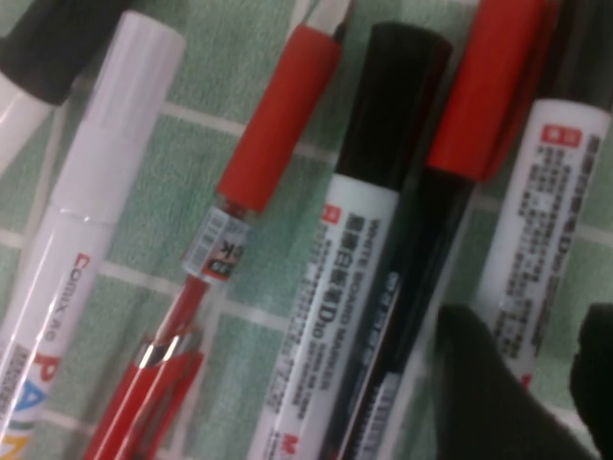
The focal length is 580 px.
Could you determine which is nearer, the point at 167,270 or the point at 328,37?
the point at 328,37

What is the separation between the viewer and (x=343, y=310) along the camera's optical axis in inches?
5.33

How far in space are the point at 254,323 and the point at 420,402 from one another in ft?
0.155

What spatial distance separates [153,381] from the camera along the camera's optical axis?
5.81 inches

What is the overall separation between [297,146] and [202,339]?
57 mm

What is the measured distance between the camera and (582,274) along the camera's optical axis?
0.142 metres

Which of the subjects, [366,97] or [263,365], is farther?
[263,365]

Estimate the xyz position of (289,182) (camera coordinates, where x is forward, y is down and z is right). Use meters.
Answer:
(0.144, -0.013, -0.002)

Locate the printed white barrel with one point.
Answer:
(546, 220)

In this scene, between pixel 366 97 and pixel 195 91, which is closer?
pixel 366 97

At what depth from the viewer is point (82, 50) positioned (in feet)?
0.468

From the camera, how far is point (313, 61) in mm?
132

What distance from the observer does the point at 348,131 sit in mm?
130

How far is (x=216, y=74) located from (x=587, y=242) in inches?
3.97

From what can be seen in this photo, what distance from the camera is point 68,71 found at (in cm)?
14.3

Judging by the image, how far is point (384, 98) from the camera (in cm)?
12.5

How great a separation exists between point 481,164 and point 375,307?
4.0cm

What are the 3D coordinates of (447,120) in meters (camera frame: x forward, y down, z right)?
(0.128, -0.026, 0.033)
